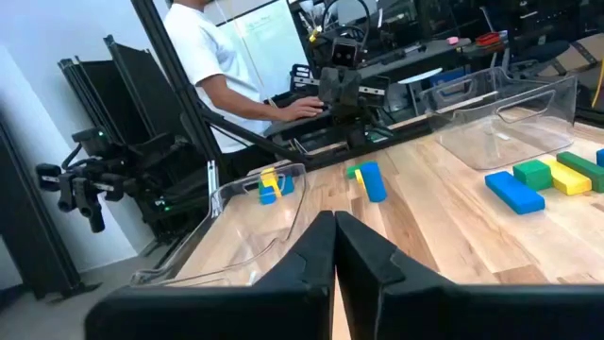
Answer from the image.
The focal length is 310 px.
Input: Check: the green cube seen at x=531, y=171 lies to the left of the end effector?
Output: No
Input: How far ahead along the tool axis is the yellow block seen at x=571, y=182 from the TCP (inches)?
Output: 9.3 in
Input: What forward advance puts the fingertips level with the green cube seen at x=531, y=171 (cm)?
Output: 26.6 cm
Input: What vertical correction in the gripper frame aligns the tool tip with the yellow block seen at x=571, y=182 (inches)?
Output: Down 3.3 in
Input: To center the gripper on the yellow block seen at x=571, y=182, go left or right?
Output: Right
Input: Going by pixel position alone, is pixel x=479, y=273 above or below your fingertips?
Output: Below
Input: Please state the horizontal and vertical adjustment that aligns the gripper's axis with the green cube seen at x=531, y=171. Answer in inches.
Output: Right 10.7 in, then down 3.2 in
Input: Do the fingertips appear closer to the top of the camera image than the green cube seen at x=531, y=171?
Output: No
